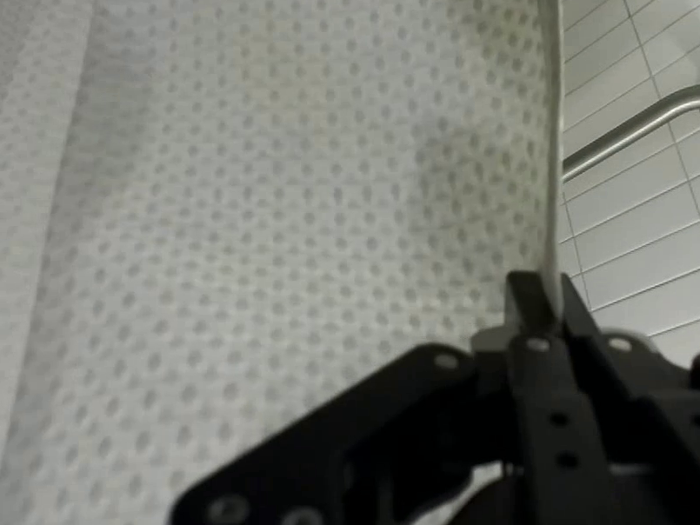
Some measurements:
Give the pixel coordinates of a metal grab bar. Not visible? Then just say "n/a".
643,125

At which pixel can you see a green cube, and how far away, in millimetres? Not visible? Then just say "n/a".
n/a

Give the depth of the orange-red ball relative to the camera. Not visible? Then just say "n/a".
n/a

